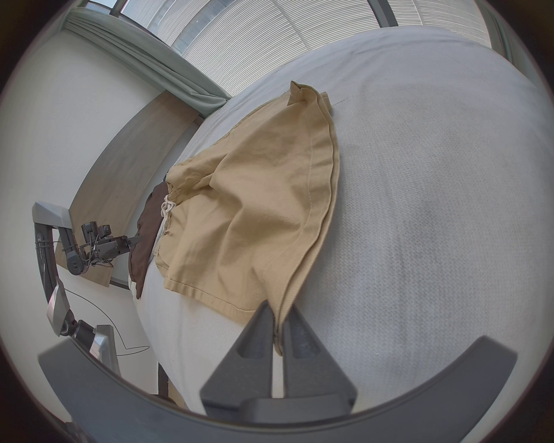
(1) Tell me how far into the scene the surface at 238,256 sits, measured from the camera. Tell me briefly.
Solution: Roughly 0.134 metres from the viewpoint.
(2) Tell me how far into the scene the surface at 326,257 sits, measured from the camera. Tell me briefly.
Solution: Roughly 0.101 metres from the viewpoint.
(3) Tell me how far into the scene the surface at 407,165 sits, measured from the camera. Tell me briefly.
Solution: Roughly 0.086 metres from the viewpoint.
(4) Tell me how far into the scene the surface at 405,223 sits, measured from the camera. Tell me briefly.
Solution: Roughly 0.076 metres from the viewpoint.
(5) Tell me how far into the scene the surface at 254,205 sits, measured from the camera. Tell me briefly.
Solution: Roughly 0.120 metres from the viewpoint.
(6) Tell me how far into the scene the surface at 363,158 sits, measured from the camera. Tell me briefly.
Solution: Roughly 0.112 metres from the viewpoint.
